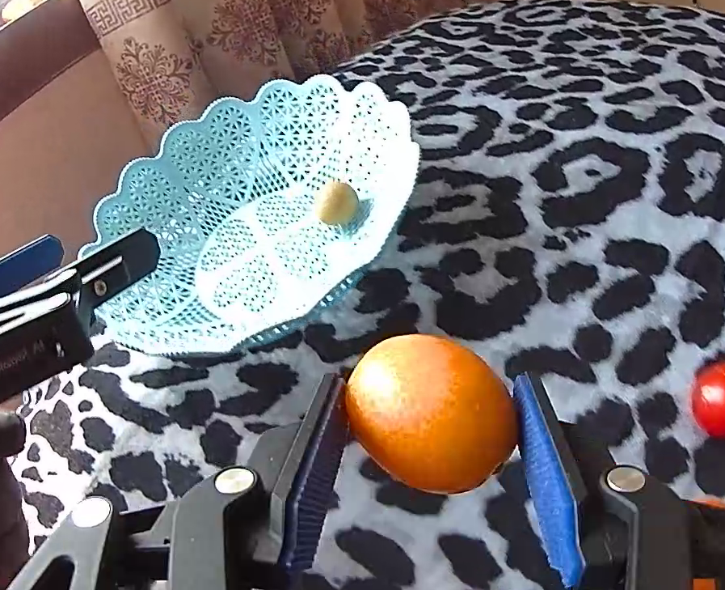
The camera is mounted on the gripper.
(1) Let me check the distance from the spot at pixel x=322, y=277 to the spot at pixel x=579, y=379. Give it in cm. Digits only.
Solution: 15.1
(2) Judging by depth only, is the spot at pixel x=322, y=277 nearer to the viewer than the spot at pixel x=579, y=379? Answer yes or no.
Solution: No
(3) Camera distance of the spot at pixel x=367, y=470, in cm? Digits only.
Solution: 20.2
(4) Looking at this photo, is the spot at pixel x=562, y=146 or the spot at pixel x=47, y=528 farther from where the picture was taken?
Solution: spot at pixel x=562, y=146
(5) From the spot at pixel x=212, y=137, how far is the spot at pixel x=47, y=528, in cm? Digits only.
Solution: 28.4
(6) Give an estimate of the distance between the spot at pixel x=367, y=470 and the spot at pixel x=451, y=584. Give it in cm. Digits only.
Solution: 6.1
